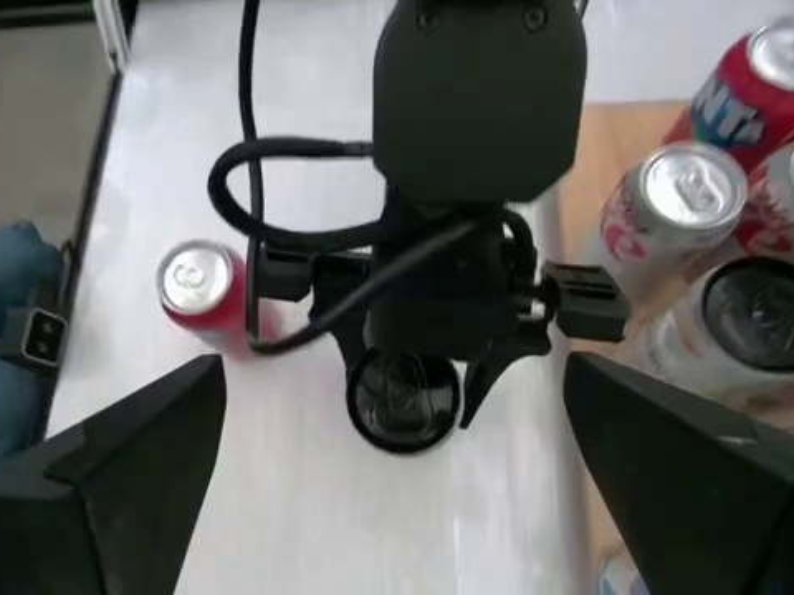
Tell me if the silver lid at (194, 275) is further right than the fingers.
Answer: No
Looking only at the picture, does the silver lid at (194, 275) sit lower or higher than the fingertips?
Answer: Higher
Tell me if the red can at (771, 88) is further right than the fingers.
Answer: Yes
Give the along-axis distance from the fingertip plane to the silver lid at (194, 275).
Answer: Roughly 24.6 centimeters
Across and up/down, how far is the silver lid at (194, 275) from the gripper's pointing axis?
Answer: Left by 11.3 centimeters / down by 5.7 centimeters
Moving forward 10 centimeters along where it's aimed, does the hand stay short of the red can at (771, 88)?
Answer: Yes
